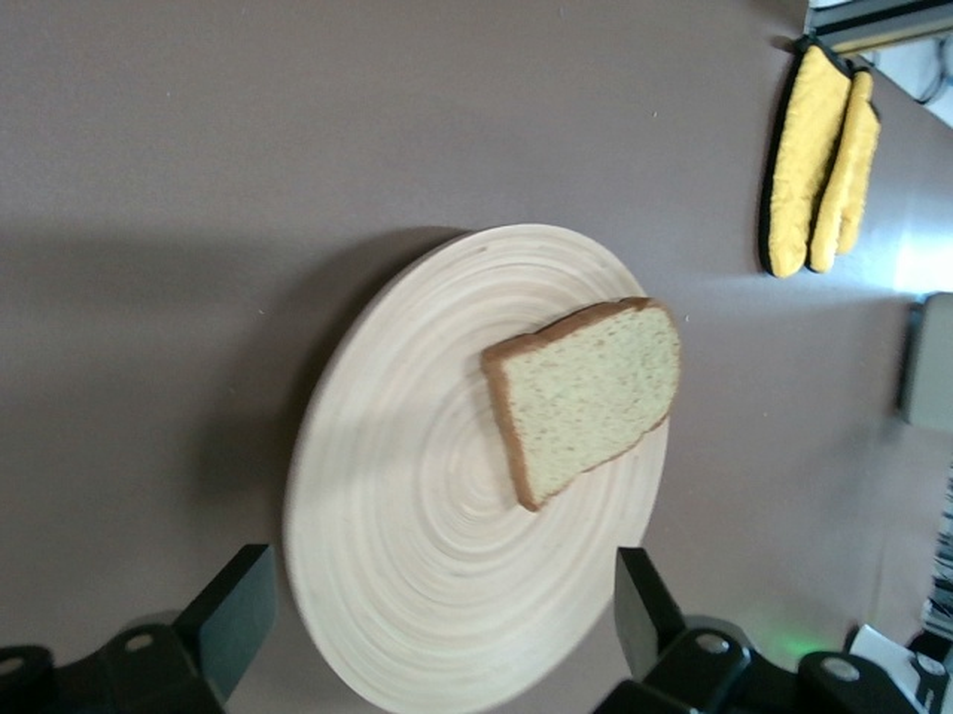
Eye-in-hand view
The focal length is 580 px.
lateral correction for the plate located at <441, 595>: left
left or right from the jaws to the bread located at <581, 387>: right
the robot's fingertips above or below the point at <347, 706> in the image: above
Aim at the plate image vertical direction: down
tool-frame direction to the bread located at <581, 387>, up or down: up
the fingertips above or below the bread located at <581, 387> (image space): below
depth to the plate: 35.7 cm
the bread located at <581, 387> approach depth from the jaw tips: 21.5 cm
